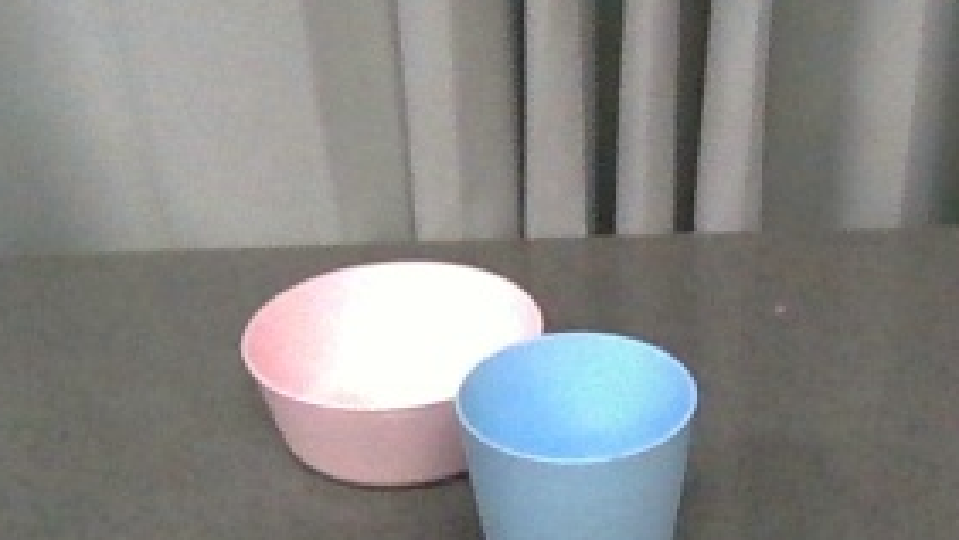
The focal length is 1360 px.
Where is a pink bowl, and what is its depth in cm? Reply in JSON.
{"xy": [358, 358], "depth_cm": 58.2}
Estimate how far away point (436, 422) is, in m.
0.500
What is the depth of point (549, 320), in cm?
63.0
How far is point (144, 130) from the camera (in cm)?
68.3
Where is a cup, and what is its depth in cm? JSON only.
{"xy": [576, 422], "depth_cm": 46.8}
